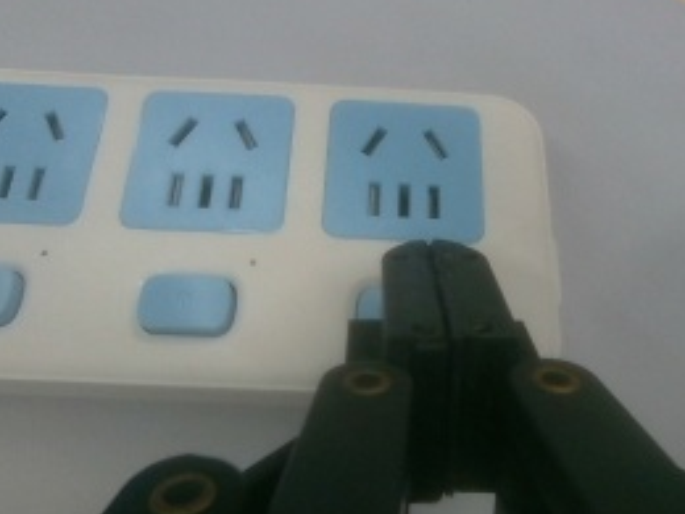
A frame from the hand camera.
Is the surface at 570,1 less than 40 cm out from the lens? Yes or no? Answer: Yes.
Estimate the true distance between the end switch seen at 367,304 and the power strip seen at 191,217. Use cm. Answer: ~4.1 cm.
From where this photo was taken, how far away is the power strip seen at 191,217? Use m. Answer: ~0.121 m.
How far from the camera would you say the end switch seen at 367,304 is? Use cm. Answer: ~11.5 cm.
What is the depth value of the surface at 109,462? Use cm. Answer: ~13.3 cm.
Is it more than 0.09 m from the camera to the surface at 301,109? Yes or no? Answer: Yes.
